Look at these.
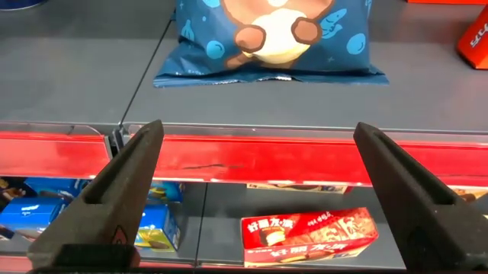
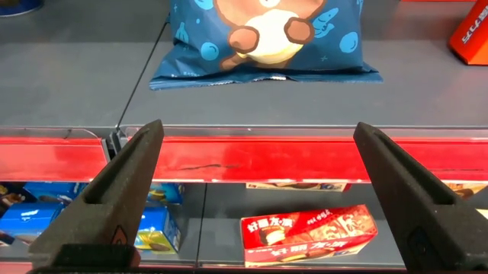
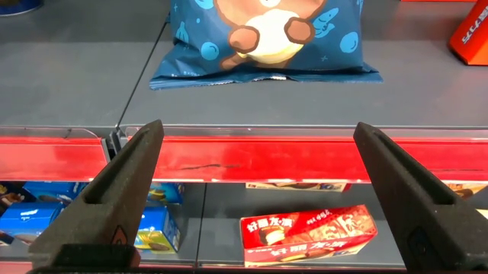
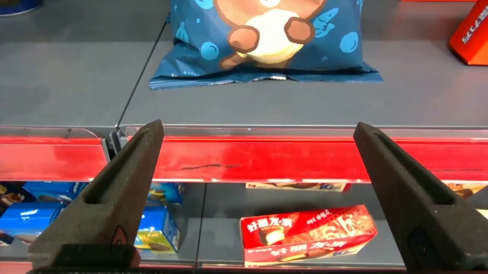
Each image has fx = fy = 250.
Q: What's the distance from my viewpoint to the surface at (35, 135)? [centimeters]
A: Approximately 19.5 cm.
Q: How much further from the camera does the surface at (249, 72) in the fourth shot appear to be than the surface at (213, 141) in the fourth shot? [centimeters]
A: Approximately 3.7 cm.
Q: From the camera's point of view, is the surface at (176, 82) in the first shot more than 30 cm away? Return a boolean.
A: False
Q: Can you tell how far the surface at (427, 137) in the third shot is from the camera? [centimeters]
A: Approximately 18.9 cm.
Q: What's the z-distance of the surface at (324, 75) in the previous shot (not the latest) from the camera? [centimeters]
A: Approximately 22.8 cm.
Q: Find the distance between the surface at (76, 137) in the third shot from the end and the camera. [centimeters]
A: Approximately 19.5 cm.
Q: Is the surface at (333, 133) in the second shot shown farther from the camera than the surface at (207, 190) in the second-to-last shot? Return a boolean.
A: False
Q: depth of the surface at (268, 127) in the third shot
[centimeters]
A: Approximately 19.0 cm.
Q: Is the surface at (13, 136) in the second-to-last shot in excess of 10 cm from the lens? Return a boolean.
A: True
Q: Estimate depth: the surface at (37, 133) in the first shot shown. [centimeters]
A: Approximately 19.7 cm.
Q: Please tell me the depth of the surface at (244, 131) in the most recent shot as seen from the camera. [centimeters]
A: Approximately 19.0 cm.
